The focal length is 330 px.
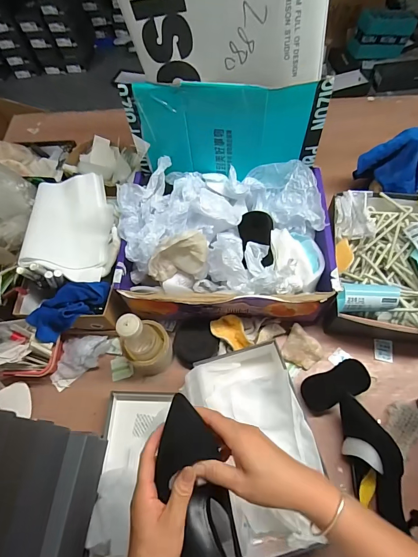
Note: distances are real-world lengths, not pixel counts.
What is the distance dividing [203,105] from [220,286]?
1.066 ft

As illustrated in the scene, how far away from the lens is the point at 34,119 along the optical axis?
1.056 metres

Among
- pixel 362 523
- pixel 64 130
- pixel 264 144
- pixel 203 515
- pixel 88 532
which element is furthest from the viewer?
pixel 64 130

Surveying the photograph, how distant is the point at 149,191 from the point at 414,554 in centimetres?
63.5

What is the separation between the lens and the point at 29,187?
747 mm

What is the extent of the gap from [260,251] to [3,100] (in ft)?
5.569

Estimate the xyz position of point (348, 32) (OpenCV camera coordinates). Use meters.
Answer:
(0.878, -1.551, 2.058)

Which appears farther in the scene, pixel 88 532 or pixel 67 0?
pixel 67 0

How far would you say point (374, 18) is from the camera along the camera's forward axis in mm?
1969

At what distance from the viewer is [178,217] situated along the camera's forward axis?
62.9cm

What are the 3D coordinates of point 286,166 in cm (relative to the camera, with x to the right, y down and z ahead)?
(15.1, -21.9, 63.6)

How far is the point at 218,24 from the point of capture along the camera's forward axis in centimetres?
46.2

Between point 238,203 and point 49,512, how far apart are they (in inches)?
22.63

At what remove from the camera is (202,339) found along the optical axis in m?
0.646

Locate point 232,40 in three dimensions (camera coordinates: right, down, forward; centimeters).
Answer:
(3.4, -34.9, 47.8)

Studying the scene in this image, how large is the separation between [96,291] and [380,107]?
993 mm

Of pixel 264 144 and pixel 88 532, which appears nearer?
pixel 88 532

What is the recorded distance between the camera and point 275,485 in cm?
33.1

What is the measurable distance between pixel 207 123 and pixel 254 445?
0.526m

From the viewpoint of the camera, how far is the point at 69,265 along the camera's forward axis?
0.648 metres

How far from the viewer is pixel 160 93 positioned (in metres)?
0.559

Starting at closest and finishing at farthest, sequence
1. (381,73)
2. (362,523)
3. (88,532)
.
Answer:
(362,523) → (88,532) → (381,73)

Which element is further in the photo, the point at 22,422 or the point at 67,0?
the point at 67,0
